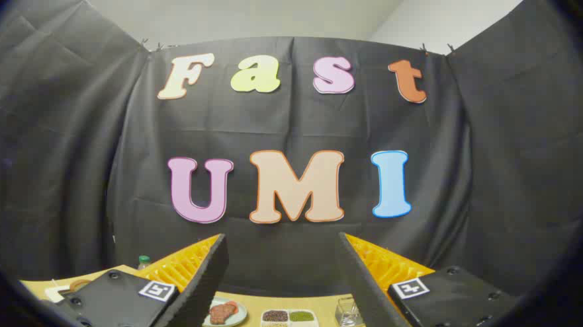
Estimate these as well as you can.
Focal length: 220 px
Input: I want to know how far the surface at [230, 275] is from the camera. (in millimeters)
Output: 723mm
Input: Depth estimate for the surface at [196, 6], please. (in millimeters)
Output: 1410mm
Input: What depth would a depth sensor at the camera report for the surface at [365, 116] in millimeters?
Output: 833mm
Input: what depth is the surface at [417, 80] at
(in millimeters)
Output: 886mm
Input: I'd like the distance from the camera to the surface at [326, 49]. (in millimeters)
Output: 913mm
